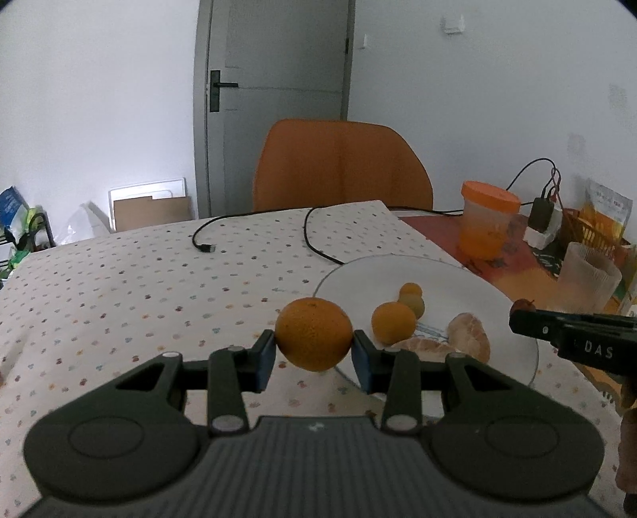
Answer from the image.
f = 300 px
If I'm facing the camera, should I look to my right or left of the brownish round fruit at pixel (313,330) to find the brown fruit at pixel (412,288)? -> left
In a mirror-image copy of this photo, is the brown fruit at pixel (412,288) to the right or left of the brownish round fruit at pixel (313,330)? -> left
